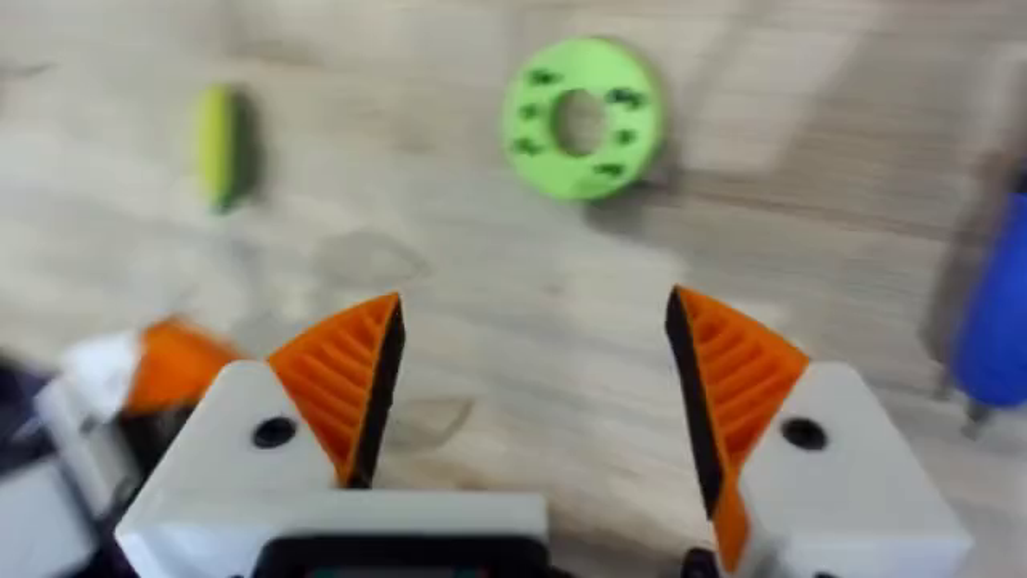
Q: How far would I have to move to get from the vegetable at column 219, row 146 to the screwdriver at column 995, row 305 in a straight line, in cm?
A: 47.2cm
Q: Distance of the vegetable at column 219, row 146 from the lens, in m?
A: 0.423m
